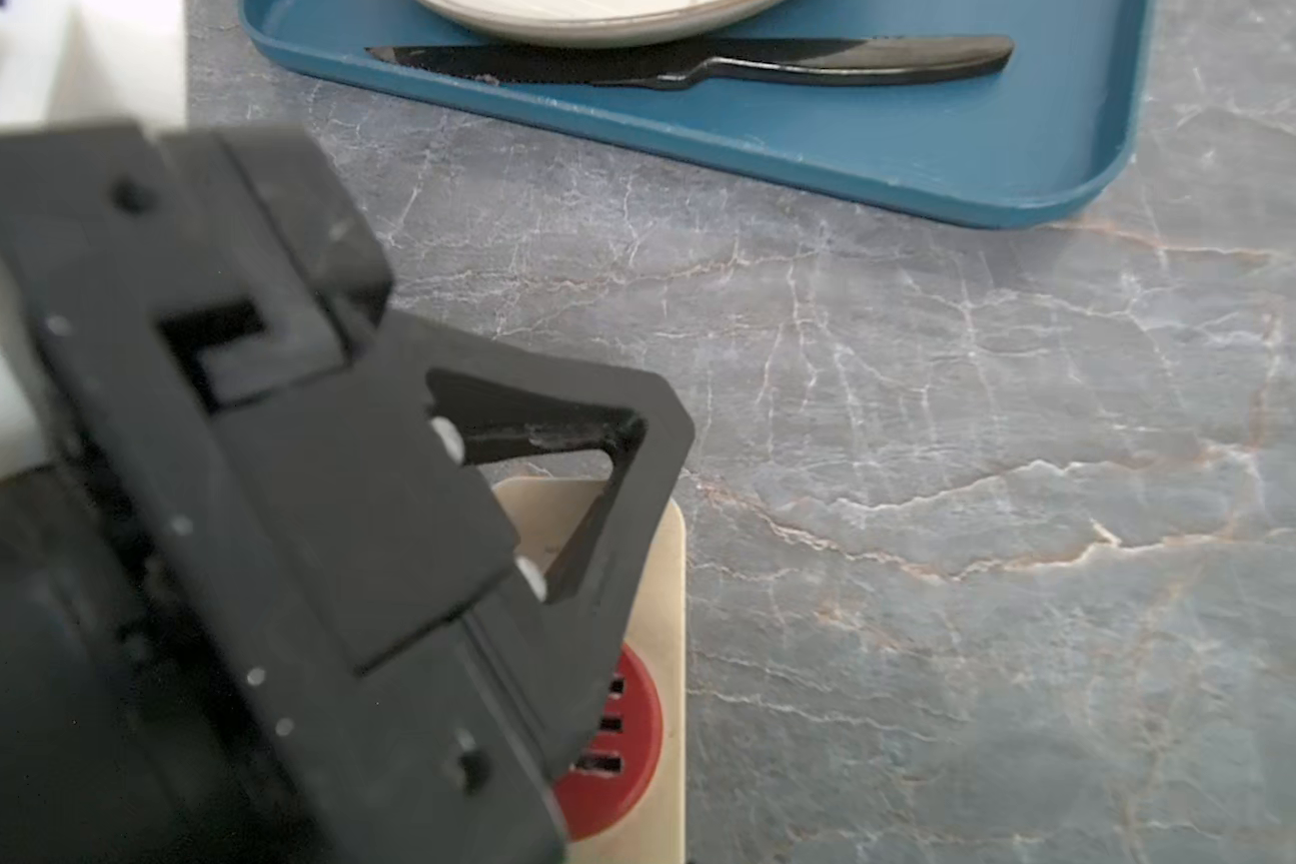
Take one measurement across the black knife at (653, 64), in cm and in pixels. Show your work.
Physical span ≈ 19.6 cm
Edges: (415, 69), (1009, 57)
Apparent span = √((1009 - 415)² + (69 - 57)²) = 594 px
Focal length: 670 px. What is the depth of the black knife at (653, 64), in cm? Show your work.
Distance = focal length · physical span / apparent span = 670 · 19.6 / 594 = 22.1 cm
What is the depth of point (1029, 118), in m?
0.205
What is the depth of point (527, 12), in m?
0.230
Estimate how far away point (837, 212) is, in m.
0.203
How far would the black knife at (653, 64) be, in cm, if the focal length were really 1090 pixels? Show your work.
Distance = focal length · physical span / apparent span = 1090 · 19.6 / 594 = 36.0 cm
